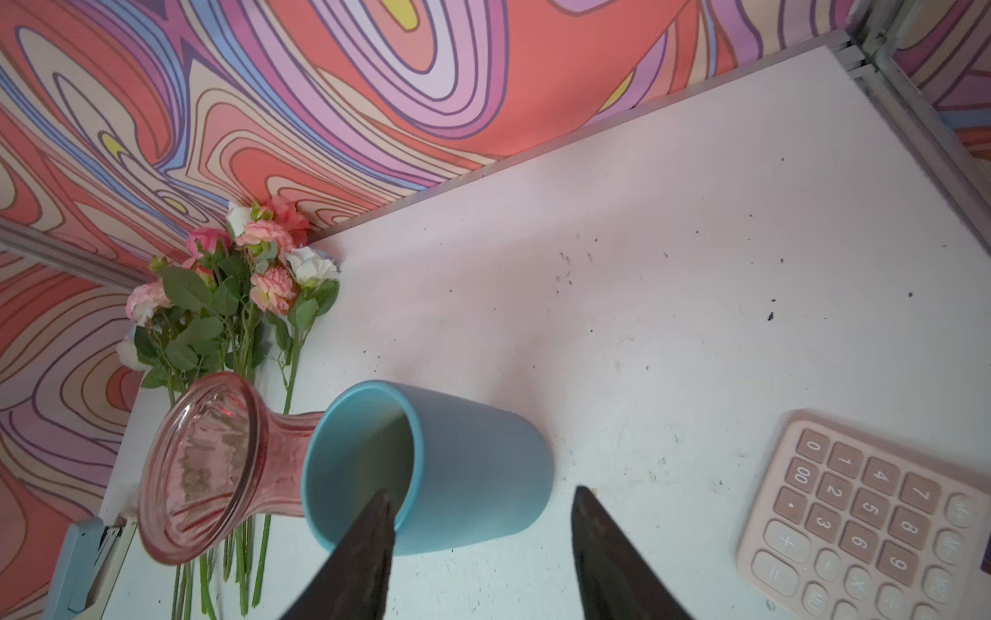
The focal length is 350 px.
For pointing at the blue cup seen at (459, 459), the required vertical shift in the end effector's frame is down.
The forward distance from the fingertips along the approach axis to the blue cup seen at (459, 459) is 2.4 inches.
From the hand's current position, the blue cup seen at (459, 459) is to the left.
